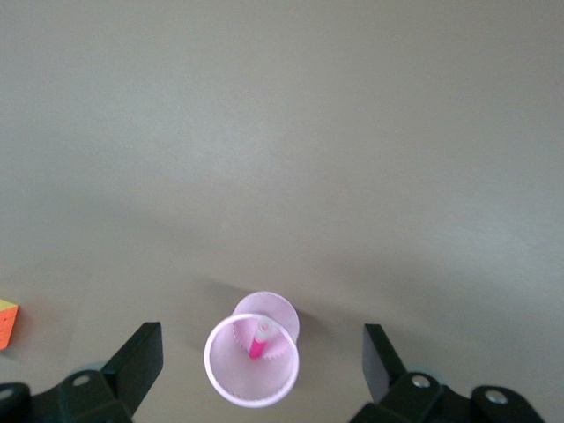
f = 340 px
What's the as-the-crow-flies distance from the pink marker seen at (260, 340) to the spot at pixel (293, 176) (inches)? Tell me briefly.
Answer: It comes to 7.3 inches.
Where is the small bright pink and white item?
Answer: Inside the pale pink cup
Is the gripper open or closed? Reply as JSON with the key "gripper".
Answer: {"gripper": "open"}
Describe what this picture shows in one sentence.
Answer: A pale pink cup holding a small bright pink and white item stands on a plain grey surface between two black gripper fingers, with part of an orange and yellow object at the left edge.
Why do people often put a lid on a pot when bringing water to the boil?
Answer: A lid traps heat, so the water boils faster.
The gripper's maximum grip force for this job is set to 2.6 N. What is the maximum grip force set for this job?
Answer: The maximum grip force is set to 2.6 N.
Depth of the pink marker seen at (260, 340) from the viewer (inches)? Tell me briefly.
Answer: Roughly 12.7 inches from the viewpoint.
